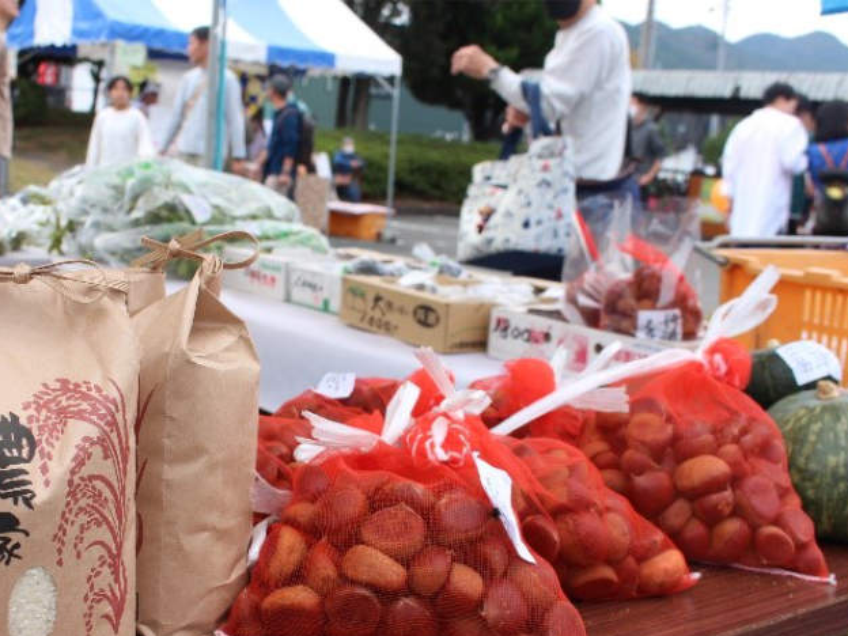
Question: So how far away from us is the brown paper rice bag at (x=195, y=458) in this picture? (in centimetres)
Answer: 118.6 cm

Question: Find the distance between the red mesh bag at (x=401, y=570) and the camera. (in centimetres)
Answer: 121.1 cm

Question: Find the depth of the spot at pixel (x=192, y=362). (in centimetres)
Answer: 117.2 cm

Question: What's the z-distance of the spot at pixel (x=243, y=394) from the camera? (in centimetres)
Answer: 119.5 cm

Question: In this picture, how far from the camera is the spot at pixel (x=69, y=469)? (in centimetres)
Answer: 108.5 cm

